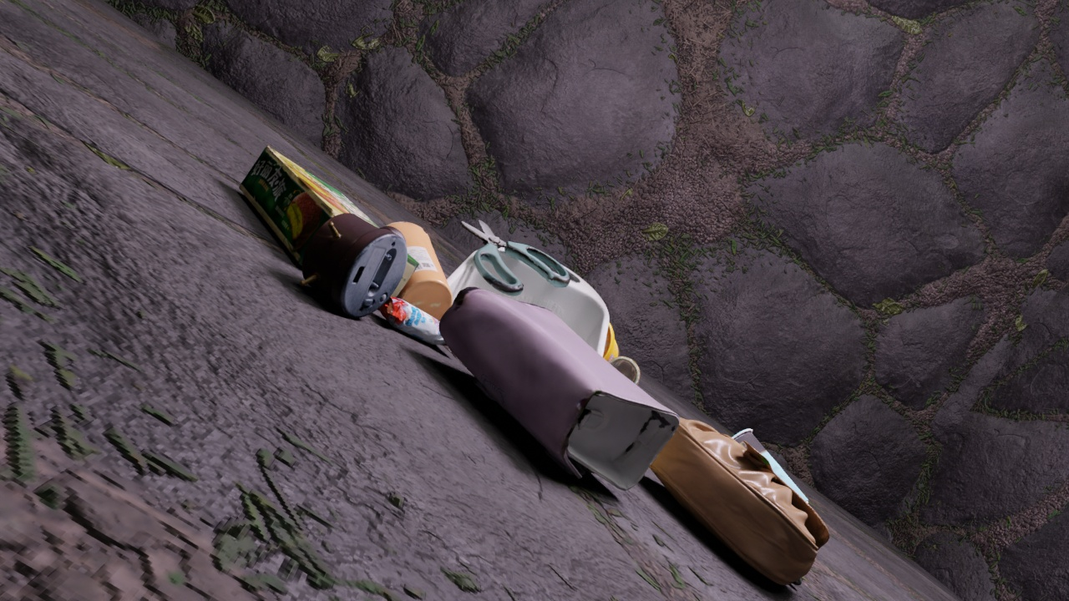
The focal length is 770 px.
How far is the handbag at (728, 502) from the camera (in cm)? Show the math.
Opposite edges: (673, 434), (815, 560)
Real size ≈ 20.2 cm
Size in the image = √((815 − 673)² + (560 − 434)²) = 190 px
Depth = focal length × real size ÷ size in the image = 770 × 20.2 ÷ 190 = 81.9 cm
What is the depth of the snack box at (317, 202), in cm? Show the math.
Opposite edges: (244, 177), (404, 284)
Real size ≈ 20.9 cm
Size in the image = √((404 − 244)² + (284 − 177)²) = 192 px
Depth = focal length × real size ÷ size in the image = 770 × 20.9 ÷ 192 = 83.8 cm
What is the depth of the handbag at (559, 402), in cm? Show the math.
Opposite edges: (453, 301), (650, 465)
Real size ≈ 23.3 cm
Size in the image = √((650 − 453)² + (465 − 301)²) = 256 px
Depth = focal length × real size ÷ size in the image = 770 × 23.3 ÷ 256 = 70.1 cm
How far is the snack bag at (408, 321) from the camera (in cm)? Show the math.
Opposite edges: (380, 307), (444, 344)
Real size ≈ 7.3 cm
Size in the image = √((444 − 380)² + (344 − 307)²) = 74 px
Depth = focal length × real size ÷ size in the image = 770 × 7.3 ÷ 74 = 76.0 cm
